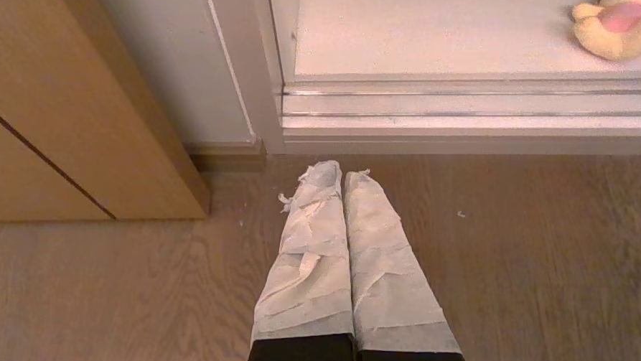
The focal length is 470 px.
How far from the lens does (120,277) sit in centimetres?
69.5

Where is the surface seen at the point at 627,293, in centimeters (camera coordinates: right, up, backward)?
(43.4, -16.0, -67.8)

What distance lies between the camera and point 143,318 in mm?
667

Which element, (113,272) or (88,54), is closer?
(88,54)

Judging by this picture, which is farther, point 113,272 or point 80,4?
point 113,272

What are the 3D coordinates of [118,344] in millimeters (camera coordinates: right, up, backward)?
(-294, -238, -652)

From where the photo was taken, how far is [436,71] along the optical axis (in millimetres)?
760

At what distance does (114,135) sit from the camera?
497 mm

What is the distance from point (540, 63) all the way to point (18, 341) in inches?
35.72

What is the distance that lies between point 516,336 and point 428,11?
0.534 m

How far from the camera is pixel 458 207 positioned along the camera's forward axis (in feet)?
2.430

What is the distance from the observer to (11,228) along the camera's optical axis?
2.407 ft

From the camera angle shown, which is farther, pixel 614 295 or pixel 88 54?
pixel 614 295

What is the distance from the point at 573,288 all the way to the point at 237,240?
497 millimetres

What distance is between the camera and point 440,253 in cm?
70.8

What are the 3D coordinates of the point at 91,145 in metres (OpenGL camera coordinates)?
(-0.260, 0.040, -0.515)

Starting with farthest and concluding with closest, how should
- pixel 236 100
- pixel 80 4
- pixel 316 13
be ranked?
pixel 316 13 > pixel 236 100 > pixel 80 4

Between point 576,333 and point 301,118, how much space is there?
1.644ft

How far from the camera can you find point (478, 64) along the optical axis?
0.763 meters

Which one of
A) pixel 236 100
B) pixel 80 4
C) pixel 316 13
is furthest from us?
pixel 316 13

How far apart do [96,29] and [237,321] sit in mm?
439

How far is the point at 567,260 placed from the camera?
27.57 inches

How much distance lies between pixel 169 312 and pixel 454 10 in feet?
2.206
